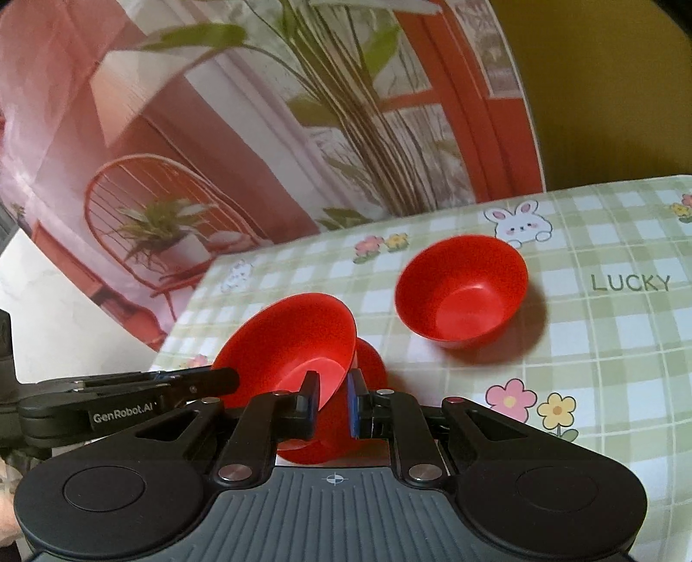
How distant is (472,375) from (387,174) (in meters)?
0.358

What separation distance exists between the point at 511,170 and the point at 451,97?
0.144 meters

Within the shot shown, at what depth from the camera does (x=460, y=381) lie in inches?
11.01

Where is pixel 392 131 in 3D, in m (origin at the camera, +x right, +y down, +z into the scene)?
(0.086, -0.254, 0.427)

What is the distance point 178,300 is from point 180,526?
3.335 feet

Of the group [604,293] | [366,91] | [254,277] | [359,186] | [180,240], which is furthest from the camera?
[180,240]

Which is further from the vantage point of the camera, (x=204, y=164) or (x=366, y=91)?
(x=204, y=164)

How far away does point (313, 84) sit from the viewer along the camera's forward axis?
385 millimetres

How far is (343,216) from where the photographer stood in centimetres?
60.2

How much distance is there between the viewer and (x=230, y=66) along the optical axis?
36.8cm

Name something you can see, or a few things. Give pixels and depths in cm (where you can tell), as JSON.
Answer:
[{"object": "separate red bowl", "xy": [463, 290], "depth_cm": 33.3}, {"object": "tilted red bowl", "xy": [290, 342]}]

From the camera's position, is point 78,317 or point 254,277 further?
point 78,317

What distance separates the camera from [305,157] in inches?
19.89

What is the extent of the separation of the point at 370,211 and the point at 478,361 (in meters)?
0.374

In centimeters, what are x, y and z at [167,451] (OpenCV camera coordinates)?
(-3.6, 3.2, 5.8)

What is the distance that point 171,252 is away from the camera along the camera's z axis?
767 millimetres

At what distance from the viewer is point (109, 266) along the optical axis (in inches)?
32.41

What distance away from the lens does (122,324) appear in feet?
3.533
